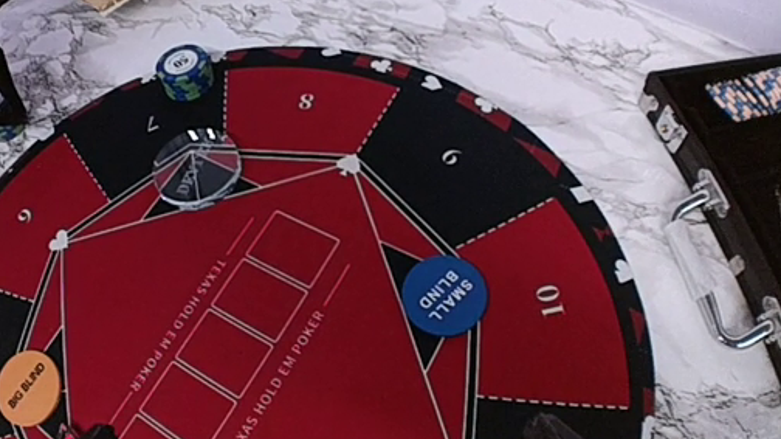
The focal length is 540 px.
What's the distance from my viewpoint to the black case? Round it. About 0.29 m
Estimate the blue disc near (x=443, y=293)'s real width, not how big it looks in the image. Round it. About 0.05 m
